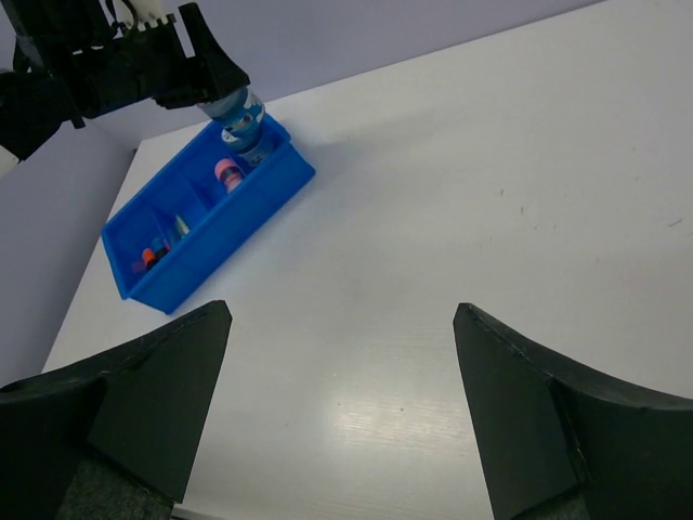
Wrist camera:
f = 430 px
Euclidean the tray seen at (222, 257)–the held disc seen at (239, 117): 21.6 centimeters
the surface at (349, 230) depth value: 59.9 centimeters
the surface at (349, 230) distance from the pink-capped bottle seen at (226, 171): 25.9 centimeters
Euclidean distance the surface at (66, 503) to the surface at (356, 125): 67.2 centimeters
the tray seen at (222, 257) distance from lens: 67.5 centimeters
